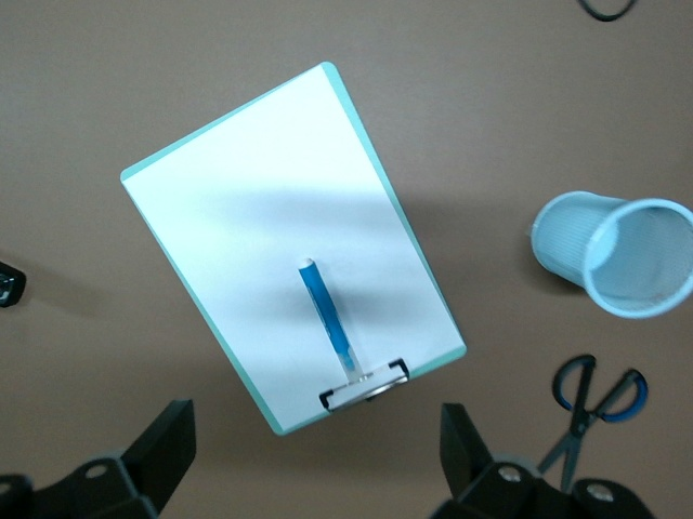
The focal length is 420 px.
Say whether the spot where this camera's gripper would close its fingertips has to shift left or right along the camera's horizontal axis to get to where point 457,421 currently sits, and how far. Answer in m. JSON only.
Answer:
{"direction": "right", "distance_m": 0.045}

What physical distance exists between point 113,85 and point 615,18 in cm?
44.1

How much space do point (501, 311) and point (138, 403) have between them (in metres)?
0.391

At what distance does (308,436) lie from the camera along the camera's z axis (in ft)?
1.476

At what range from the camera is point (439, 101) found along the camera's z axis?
37.2cm

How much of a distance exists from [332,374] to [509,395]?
187mm

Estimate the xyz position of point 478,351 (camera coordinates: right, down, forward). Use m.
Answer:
(0.132, 0.093, 0.427)

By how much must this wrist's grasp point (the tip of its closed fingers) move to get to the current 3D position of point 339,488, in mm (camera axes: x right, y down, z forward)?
(0, 194, 301)

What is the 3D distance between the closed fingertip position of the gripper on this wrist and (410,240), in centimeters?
25.8

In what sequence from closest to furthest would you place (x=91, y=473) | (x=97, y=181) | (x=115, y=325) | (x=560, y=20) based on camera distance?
1. (x=91, y=473)
2. (x=560, y=20)
3. (x=97, y=181)
4. (x=115, y=325)

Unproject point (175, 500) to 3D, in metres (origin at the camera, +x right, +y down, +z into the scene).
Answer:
(-0.196, 0.270, 0.469)

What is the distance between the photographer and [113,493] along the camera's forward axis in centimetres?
9.8

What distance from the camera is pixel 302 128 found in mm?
376

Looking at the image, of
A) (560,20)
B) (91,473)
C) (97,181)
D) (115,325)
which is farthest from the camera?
(115,325)

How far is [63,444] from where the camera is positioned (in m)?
0.453

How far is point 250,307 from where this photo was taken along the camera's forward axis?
0.415m

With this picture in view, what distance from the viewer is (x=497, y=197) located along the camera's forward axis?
39.1 centimetres

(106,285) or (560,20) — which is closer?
(560,20)

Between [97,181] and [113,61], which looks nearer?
[113,61]

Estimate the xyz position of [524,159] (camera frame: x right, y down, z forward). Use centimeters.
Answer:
(16.1, -9.4, 38.3)

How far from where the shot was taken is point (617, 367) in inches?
16.94

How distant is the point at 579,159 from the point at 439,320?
19.9cm

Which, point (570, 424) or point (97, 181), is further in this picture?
point (570, 424)

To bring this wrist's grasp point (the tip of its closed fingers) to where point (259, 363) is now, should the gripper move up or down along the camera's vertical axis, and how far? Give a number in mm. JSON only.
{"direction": "down", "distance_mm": 45}

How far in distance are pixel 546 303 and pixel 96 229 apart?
44.4 centimetres

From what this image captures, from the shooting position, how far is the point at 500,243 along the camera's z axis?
40.1cm

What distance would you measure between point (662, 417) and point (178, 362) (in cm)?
51.5
